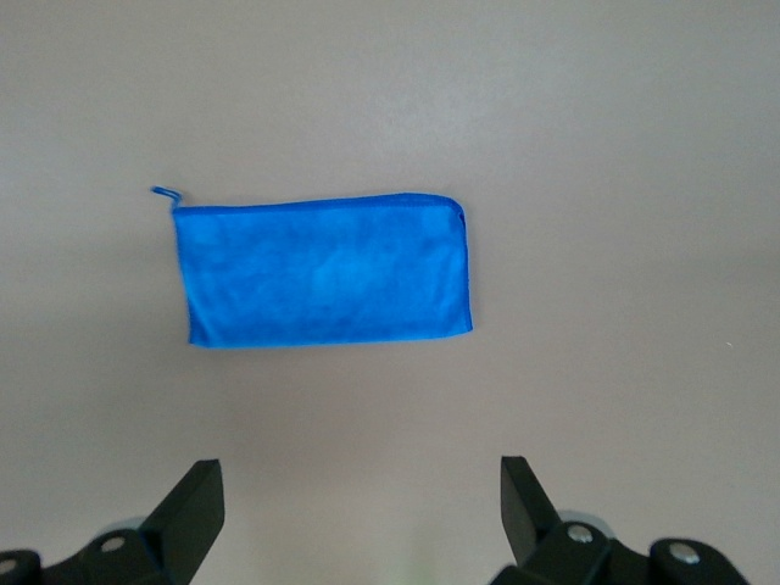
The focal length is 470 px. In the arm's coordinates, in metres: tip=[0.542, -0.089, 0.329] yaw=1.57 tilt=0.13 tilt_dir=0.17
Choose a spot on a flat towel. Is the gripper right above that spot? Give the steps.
Flat towel: pixel (323, 269)
Where the gripper would land: (371, 273)
Offset right in the image ≈ -0.050 m
Offset up in the image ≈ 0.004 m
Image right, in the arm's axes = (cos(yaw), sin(yaw)) = (cos(1.57), sin(1.57)) = (0.001, 1.000)
Image up, in the arm's axes = (-sin(yaw), cos(yaw)) = (-1.000, 0.001)
Move = offset right × image right + offset up × image up = -0.050 × (0.001, 1.000) + 0.004 × (-1.000, 0.001) = (-0.004, -0.050) m
Target = tip + move = (0.542, -0.089) + (-0.004, -0.050) = (0.538, -0.139) m
Length of the move = √((-0.004)² + (-0.050)²) = 0.050 m
Lined up (within 0.02 m)? 0.050 ≥ 0.02, so no
